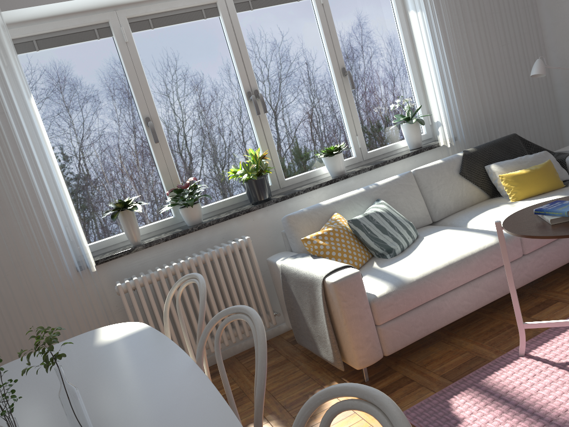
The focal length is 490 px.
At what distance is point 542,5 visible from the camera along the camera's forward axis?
4.28 meters

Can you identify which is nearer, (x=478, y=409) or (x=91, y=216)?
(x=478, y=409)

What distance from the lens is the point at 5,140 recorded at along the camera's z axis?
2773mm

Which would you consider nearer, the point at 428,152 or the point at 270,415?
the point at 270,415

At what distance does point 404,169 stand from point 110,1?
2.40 meters

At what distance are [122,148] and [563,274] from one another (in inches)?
118

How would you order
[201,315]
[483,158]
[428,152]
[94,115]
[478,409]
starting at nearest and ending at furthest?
1. [201,315]
2. [478,409]
3. [94,115]
4. [483,158]
5. [428,152]

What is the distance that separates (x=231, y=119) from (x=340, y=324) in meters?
1.81

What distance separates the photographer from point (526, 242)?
2860 mm

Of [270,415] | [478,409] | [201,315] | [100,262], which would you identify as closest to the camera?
[201,315]

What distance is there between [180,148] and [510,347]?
240cm

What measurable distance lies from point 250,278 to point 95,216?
1.11m

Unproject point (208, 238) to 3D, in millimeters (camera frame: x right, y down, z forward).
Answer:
(-512, 112, 3305)

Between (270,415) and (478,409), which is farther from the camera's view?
(270,415)

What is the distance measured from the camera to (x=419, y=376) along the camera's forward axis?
2.47 meters

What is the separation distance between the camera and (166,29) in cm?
339

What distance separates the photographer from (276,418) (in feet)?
8.12

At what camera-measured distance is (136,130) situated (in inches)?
132

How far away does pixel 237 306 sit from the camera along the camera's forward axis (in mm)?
1379

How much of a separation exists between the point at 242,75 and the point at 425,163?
1.60m

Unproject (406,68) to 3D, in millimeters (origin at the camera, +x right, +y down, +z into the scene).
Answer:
(1025, -1293, 4140)

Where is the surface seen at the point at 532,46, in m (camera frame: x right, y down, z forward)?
(2.11, -1.50, 4.21)

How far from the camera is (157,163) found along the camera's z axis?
3.37 m
